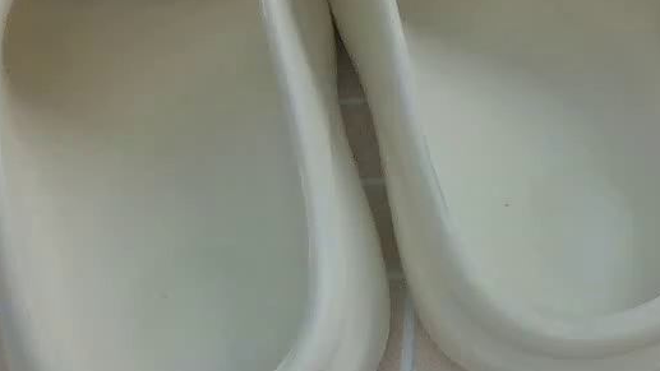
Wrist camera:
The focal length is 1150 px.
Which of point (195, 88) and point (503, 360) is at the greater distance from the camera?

point (195, 88)

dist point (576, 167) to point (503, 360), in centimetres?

6.3 centimeters

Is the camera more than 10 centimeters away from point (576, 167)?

yes

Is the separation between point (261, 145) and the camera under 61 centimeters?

yes

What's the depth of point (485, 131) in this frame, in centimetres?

31.5 centimeters

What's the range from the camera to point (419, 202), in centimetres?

28.5 centimeters

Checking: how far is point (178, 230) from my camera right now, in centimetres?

31.5 centimeters

